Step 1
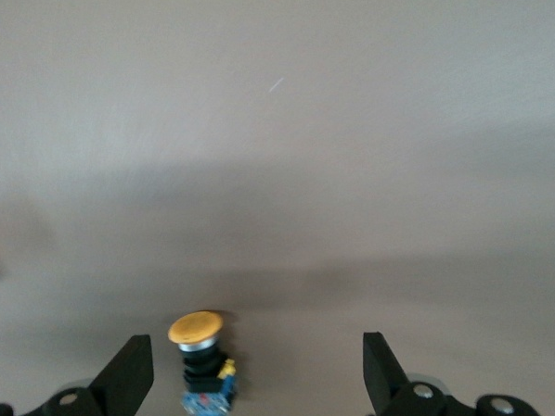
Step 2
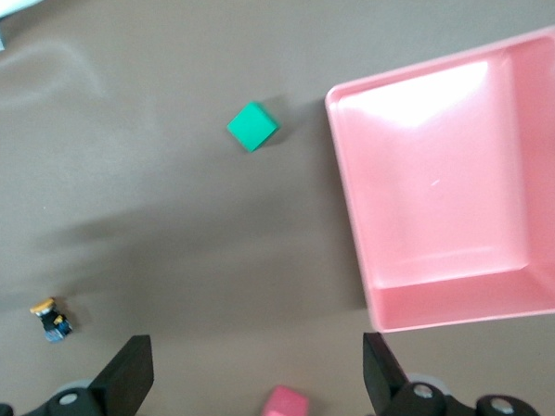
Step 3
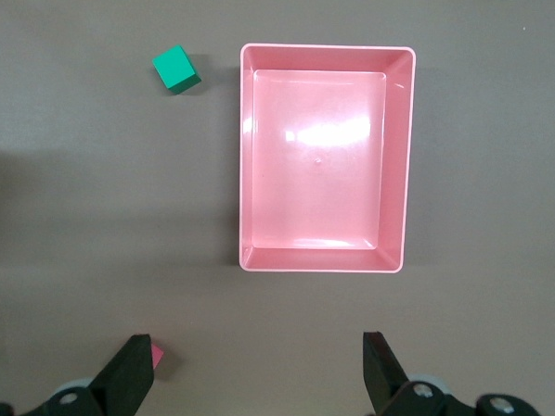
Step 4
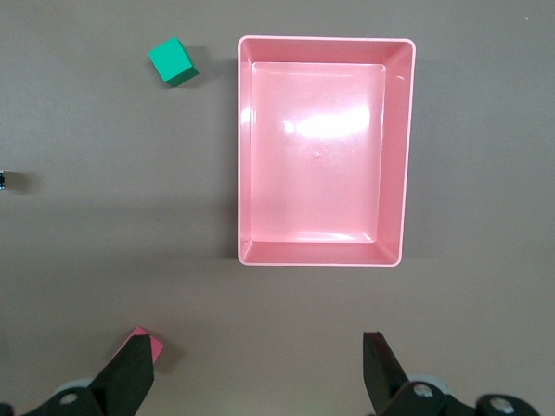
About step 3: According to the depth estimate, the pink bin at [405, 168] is 20.6 in from the camera.
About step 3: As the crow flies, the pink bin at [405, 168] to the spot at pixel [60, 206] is 22.5 in.
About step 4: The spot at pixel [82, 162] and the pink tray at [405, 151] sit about 20.6 in from each other.
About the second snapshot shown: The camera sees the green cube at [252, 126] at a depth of 18.7 in.
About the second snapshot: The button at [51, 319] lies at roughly 26.1 in from the camera.
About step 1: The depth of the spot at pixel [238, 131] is 10.0 in.
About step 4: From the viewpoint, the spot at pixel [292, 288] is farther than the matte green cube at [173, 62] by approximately 4.4 in.
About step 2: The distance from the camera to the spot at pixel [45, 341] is 28.4 in.
